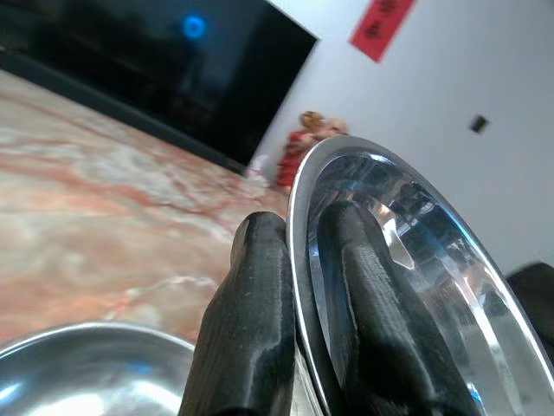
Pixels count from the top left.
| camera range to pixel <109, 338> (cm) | 22 |
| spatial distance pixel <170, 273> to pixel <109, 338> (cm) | 16 |
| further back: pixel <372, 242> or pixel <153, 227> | pixel <153, 227> |
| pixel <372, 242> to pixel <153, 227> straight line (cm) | 41 |
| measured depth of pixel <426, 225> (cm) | 18 |
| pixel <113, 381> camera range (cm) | 21 |
